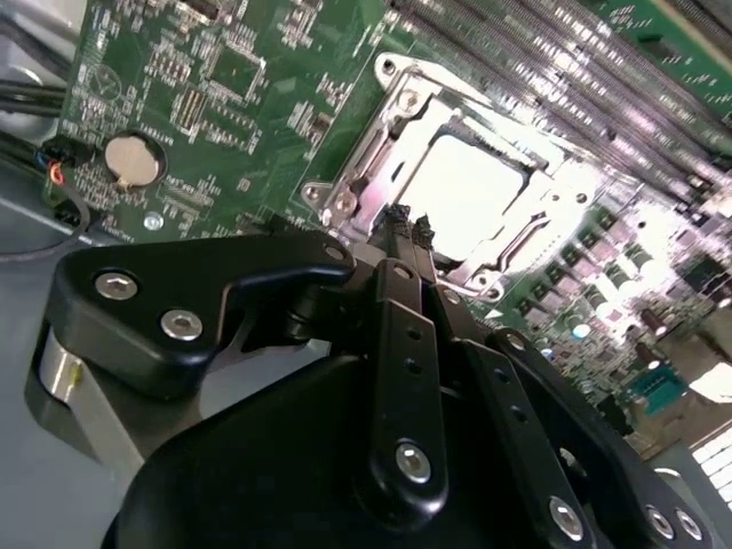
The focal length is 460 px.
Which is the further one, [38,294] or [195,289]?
[38,294]

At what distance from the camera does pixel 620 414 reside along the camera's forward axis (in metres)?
0.235

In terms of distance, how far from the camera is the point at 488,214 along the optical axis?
7.09 inches

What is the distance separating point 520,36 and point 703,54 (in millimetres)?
53

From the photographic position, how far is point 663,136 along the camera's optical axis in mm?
169

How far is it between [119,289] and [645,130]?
7.15 inches

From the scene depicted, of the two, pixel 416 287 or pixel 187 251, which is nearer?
pixel 187 251

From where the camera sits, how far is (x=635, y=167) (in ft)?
0.574

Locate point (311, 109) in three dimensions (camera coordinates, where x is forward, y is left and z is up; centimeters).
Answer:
(16.7, 1.9, 6.0)

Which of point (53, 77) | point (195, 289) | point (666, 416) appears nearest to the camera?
point (195, 289)

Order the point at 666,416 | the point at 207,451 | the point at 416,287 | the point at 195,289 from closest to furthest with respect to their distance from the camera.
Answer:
1. the point at 207,451
2. the point at 195,289
3. the point at 416,287
4. the point at 666,416

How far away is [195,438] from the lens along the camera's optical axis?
60mm

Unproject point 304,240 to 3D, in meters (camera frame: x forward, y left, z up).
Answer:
(0.113, 0.015, 0.008)

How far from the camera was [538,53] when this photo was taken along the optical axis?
0.154m

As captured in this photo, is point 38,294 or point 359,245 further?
point 38,294

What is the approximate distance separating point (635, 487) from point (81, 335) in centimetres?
9.8

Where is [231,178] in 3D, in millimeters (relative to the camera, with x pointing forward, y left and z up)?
(182, 53, 37)

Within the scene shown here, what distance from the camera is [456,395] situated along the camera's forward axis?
0.305 ft

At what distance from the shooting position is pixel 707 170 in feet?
0.565

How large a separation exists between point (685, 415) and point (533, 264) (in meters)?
0.113

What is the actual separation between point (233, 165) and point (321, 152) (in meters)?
0.035

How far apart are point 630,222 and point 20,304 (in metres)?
0.235

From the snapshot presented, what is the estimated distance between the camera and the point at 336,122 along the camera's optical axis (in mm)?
170
